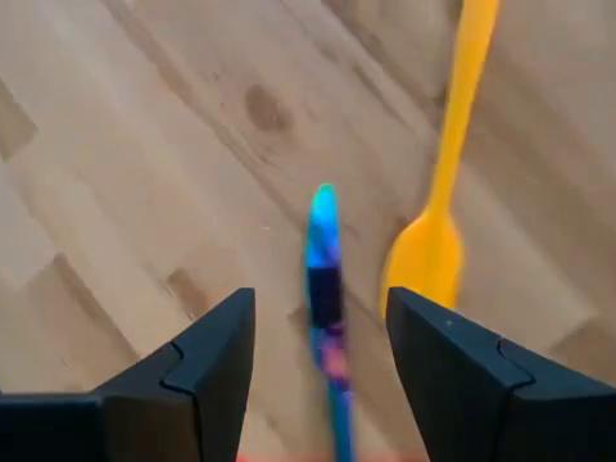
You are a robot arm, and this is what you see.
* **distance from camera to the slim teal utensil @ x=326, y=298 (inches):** 10
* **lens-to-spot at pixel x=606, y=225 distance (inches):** 9
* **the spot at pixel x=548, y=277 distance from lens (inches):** 9
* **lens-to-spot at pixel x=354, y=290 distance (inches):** 10
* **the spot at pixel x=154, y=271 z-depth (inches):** 10
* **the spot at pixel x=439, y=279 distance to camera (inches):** 9
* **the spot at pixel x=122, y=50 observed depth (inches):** 10
